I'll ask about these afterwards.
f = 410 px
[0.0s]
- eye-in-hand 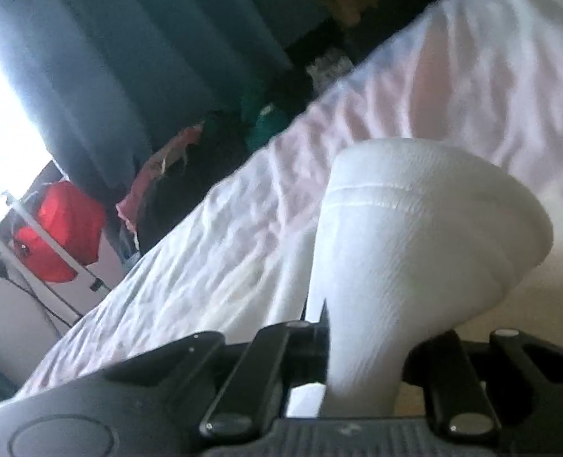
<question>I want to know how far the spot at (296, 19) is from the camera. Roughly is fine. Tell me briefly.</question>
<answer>The camera is 1.4 m from the spot at (296, 19).</answer>
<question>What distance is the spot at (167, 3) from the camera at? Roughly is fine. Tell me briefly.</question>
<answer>The camera is 1.3 m from the spot at (167, 3).</answer>
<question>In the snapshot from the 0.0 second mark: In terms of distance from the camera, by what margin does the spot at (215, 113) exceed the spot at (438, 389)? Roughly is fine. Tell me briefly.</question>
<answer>It's 1.4 m deeper.</answer>
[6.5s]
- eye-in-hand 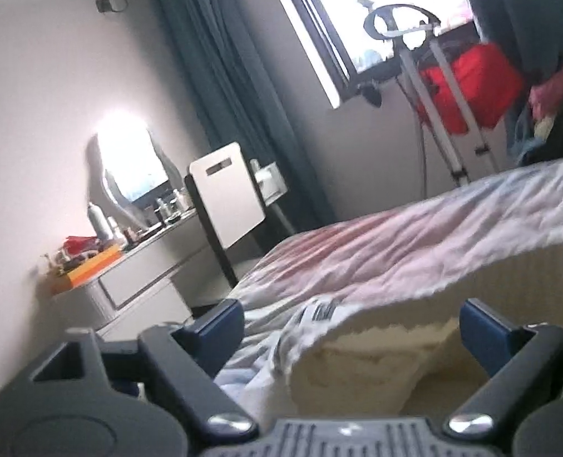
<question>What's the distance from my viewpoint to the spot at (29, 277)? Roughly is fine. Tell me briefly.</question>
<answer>1.4 m, roughly.</answer>
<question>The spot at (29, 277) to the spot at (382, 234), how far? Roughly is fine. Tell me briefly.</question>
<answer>It comes to 1.4 m.</answer>
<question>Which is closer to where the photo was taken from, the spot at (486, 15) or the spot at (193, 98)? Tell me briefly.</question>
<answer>The closer one is the spot at (486, 15).</answer>
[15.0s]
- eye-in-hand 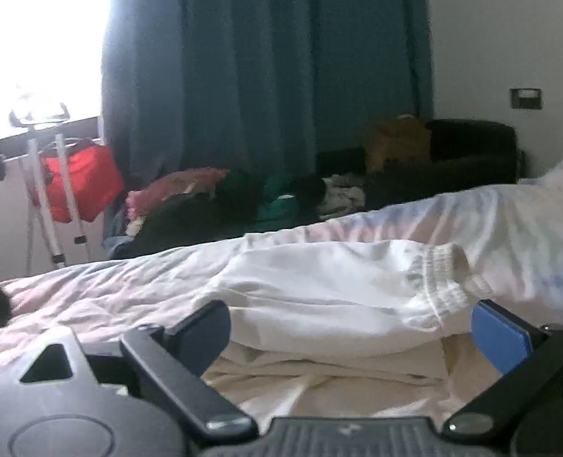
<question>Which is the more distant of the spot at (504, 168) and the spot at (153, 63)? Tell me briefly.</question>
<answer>The spot at (153, 63) is farther.</answer>
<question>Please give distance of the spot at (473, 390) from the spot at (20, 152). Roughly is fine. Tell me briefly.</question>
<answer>Close to 2.0 m.</answer>
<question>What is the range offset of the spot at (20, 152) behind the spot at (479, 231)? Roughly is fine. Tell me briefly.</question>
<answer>by 0.9 m</answer>
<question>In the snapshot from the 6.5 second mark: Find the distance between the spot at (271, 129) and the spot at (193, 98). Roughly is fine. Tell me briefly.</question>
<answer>I'd say 0.5 m.</answer>
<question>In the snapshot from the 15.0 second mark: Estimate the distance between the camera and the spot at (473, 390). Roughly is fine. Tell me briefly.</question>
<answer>Maybe 0.4 m.</answer>
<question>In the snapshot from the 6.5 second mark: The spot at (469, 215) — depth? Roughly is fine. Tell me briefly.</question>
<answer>I'd say 0.6 m.</answer>
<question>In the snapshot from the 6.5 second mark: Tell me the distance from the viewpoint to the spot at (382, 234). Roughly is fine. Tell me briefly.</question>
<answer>The camera is 0.6 m from the spot at (382, 234).</answer>
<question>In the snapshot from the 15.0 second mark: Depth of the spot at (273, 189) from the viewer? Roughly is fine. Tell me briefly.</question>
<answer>About 1.4 m from the camera.</answer>
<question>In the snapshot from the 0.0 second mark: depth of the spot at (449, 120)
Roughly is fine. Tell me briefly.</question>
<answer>The camera is 0.3 m from the spot at (449, 120).</answer>
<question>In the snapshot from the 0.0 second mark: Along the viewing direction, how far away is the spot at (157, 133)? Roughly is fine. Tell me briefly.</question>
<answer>Roughly 1.4 m from the viewpoint.</answer>
